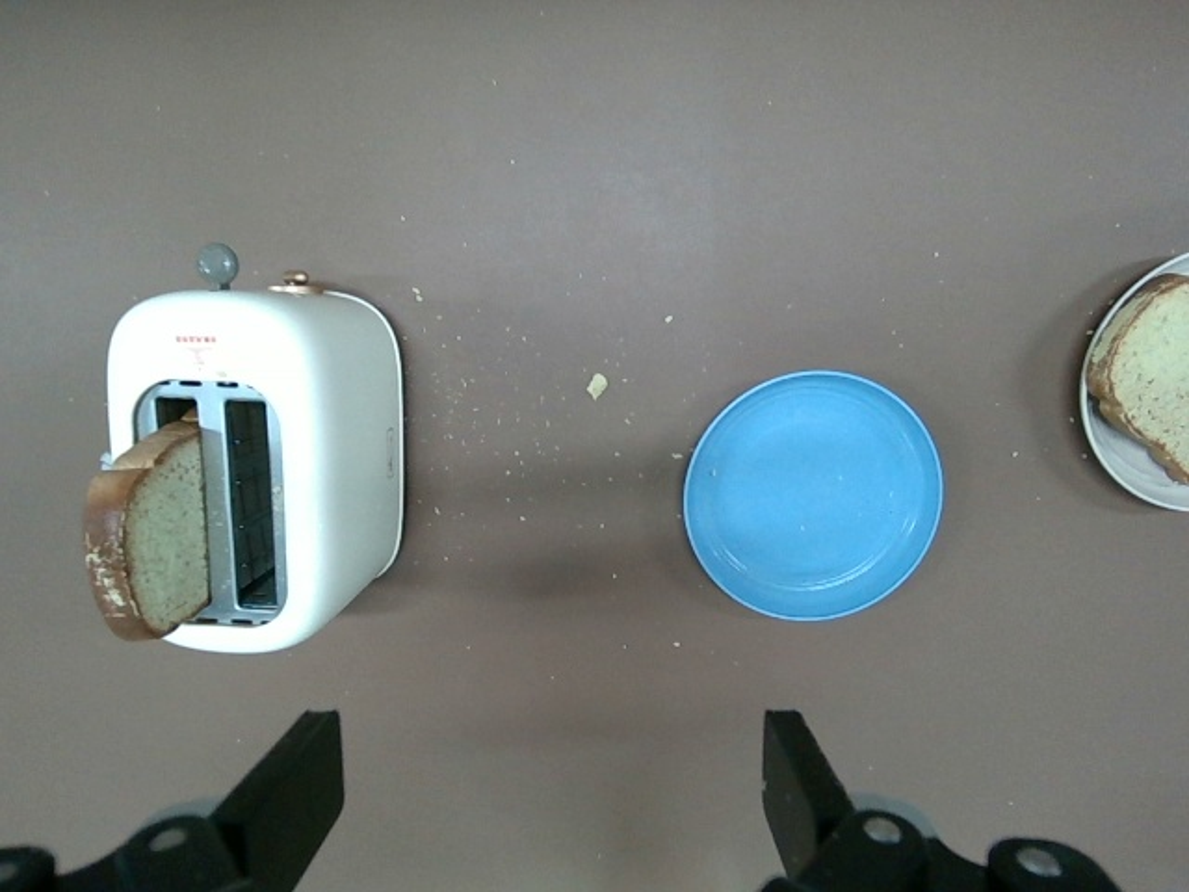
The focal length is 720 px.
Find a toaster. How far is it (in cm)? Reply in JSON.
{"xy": [287, 370], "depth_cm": 41.1}
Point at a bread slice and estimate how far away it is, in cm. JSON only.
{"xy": [145, 506], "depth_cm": 37.2}
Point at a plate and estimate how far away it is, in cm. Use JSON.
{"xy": [814, 472], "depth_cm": 56.9}
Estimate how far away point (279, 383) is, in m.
0.411
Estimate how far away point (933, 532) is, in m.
0.554
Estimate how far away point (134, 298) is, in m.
0.567
